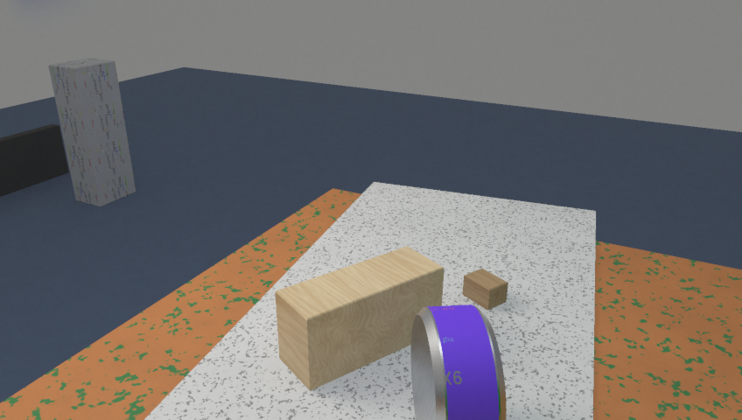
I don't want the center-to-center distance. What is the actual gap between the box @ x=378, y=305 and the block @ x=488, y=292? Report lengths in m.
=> 0.050
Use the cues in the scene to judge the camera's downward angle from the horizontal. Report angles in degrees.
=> 24
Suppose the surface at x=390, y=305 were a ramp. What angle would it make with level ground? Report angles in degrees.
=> 90
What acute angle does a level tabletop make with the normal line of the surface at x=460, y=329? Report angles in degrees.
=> 78
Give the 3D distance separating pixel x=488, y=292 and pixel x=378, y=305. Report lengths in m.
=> 0.111
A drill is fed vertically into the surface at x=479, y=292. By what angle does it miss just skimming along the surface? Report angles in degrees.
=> 0
